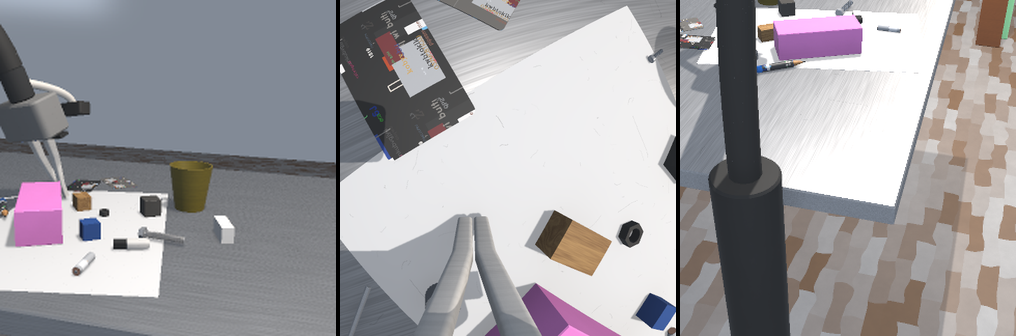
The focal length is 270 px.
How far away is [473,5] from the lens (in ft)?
0.437

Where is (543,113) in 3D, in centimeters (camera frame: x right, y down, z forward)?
(2.1, -3.1, 15.2)

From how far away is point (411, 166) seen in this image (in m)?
0.133

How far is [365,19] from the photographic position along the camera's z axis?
116 millimetres

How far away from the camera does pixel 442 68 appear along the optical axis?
13.2 cm

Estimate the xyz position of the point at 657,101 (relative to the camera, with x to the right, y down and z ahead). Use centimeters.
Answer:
(11.6, -5.0, 17.8)

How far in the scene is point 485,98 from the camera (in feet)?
0.463

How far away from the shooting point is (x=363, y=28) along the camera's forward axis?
116 millimetres

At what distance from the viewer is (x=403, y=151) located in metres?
0.130

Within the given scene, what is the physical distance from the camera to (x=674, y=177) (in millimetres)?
187

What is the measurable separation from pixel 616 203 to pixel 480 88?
0.386 ft

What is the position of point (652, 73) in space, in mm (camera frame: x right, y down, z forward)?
(113, -71, 175)

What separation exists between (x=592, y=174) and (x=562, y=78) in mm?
62

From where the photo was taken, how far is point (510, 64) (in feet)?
0.472

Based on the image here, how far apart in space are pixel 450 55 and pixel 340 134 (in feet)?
0.243

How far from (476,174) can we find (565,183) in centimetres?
5.5

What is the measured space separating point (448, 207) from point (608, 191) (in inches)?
4.13
